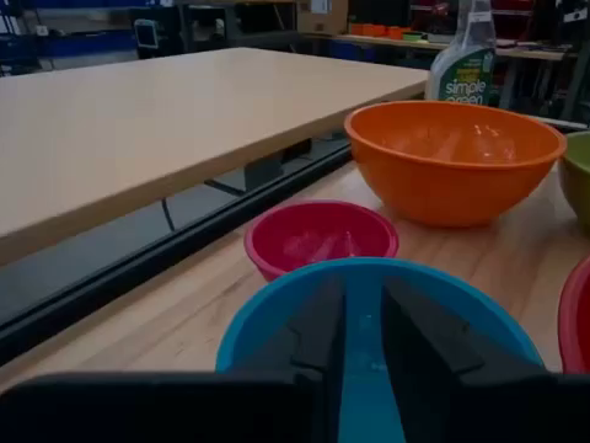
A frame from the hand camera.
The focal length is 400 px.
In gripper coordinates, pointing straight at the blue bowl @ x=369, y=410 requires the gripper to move down.
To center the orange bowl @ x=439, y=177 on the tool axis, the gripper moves 7.9 cm to the right and 2.3 cm down.
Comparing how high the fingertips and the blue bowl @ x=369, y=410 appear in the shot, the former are higher.
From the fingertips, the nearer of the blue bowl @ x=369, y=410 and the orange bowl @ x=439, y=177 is the blue bowl.
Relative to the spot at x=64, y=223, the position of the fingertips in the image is lower.
